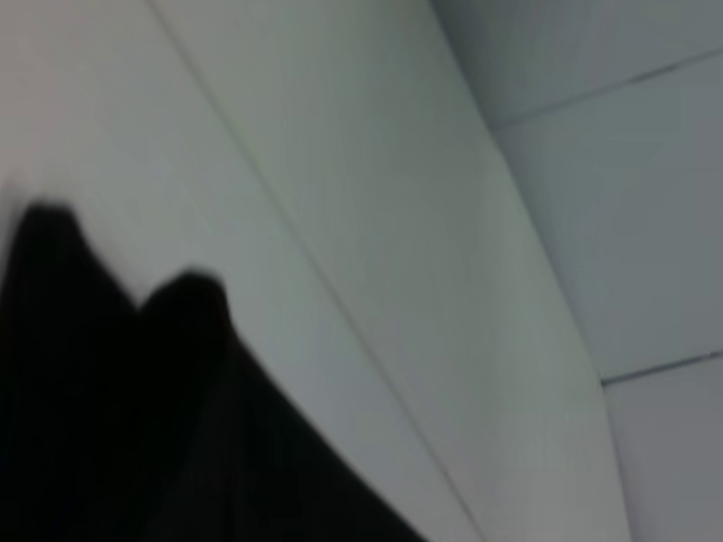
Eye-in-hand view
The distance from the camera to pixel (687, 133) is 45.0 inches.
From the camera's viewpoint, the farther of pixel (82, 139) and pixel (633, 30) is pixel (633, 30).
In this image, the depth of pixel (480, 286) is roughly 33.6 inches.
